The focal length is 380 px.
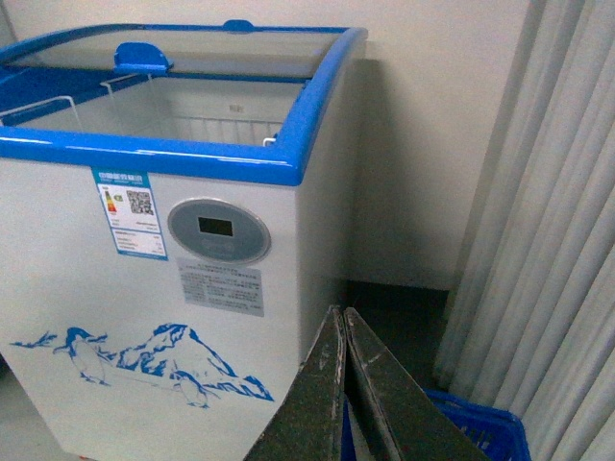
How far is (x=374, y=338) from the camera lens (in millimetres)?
81

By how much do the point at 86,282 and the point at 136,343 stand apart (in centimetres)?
11.3

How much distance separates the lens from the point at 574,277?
0.51m

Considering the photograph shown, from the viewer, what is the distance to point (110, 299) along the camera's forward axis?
0.51 metres

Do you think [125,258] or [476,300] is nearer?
[125,258]

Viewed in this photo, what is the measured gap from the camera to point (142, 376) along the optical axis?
58.8cm

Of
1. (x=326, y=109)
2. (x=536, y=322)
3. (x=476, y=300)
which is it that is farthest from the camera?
(x=476, y=300)

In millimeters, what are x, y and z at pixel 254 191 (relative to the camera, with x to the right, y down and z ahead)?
(-52, -42, 369)

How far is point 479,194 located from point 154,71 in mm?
708

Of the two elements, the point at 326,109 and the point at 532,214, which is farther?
the point at 532,214

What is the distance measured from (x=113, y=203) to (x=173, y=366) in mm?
265

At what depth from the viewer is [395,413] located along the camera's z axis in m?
0.06

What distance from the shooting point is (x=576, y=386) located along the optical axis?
0.50 m

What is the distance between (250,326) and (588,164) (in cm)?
47.3

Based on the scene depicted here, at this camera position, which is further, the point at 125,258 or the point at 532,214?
the point at 532,214

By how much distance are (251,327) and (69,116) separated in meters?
0.53

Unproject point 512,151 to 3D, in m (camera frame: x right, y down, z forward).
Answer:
(0.362, -0.149, 0.672)

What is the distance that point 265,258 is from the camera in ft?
1.34

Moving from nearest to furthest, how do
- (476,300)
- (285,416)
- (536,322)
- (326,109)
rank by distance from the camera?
(285,416) → (326,109) → (536,322) → (476,300)

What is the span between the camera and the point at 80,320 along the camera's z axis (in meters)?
0.55

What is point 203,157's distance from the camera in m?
0.36

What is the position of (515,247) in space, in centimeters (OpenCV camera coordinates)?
(36.1, 2.1, 66.2)

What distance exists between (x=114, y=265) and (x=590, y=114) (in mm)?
622
